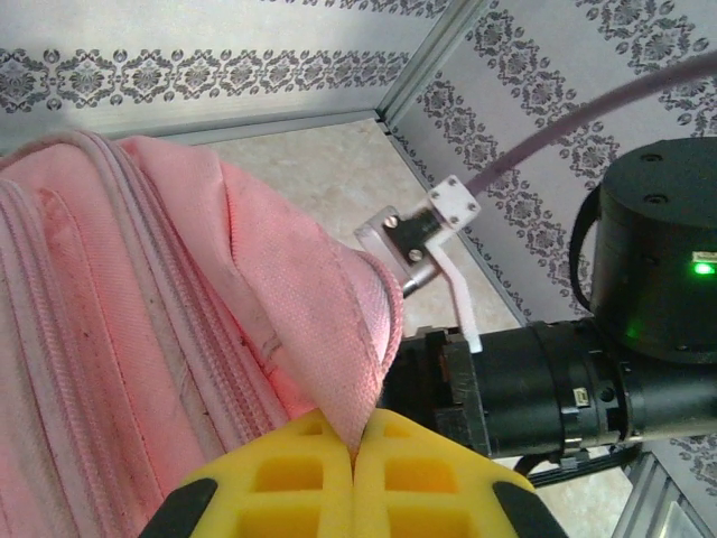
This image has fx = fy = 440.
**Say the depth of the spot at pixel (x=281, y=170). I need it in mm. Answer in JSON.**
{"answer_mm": 599}

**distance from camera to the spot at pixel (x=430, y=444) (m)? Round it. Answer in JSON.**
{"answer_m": 0.08}

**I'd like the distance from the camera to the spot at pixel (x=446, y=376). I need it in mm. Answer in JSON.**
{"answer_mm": 170}

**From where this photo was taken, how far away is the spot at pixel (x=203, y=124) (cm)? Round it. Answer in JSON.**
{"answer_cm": 58}

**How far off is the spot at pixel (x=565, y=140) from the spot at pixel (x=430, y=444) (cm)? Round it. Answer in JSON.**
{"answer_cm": 68}

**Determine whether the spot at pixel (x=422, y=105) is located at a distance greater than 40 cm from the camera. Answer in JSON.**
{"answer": true}

